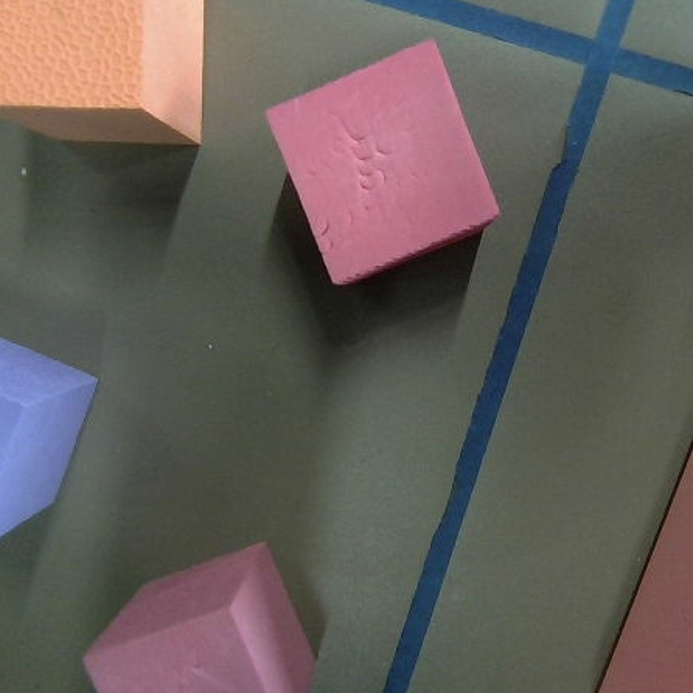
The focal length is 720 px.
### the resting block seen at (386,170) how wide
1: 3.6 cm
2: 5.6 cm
2

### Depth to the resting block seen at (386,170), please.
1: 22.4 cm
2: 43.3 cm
1

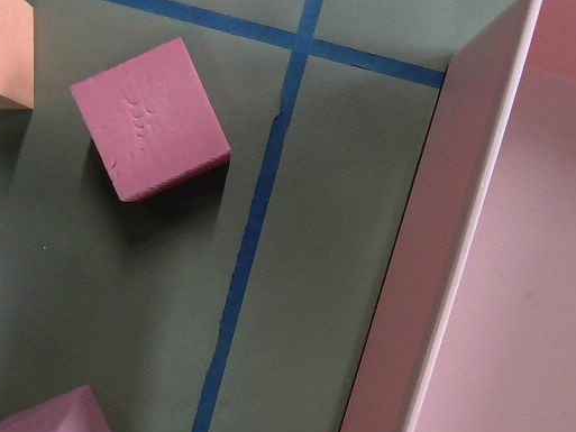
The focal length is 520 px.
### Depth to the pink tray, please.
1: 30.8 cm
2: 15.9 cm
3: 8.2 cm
1

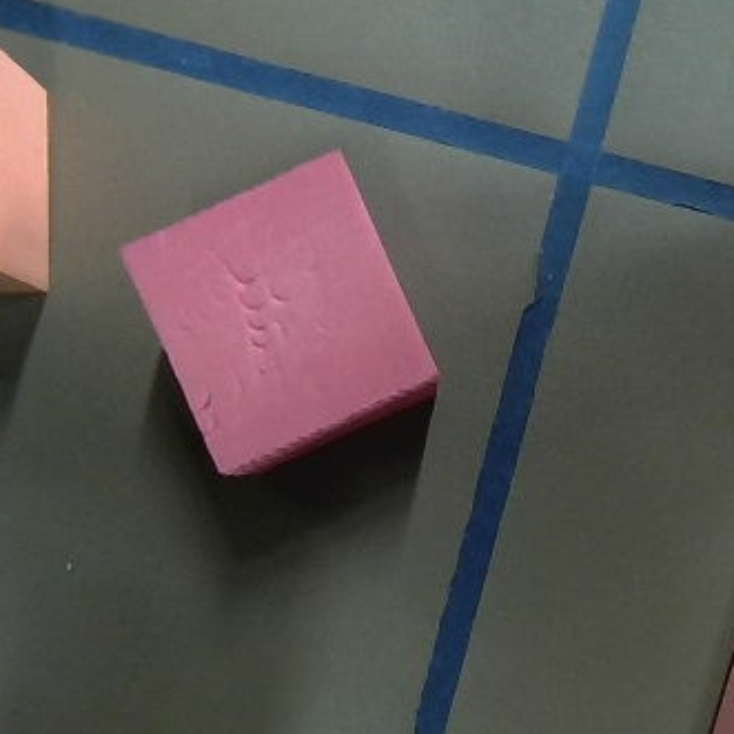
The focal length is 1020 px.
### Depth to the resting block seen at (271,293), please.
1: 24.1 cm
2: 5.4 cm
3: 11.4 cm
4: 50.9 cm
1

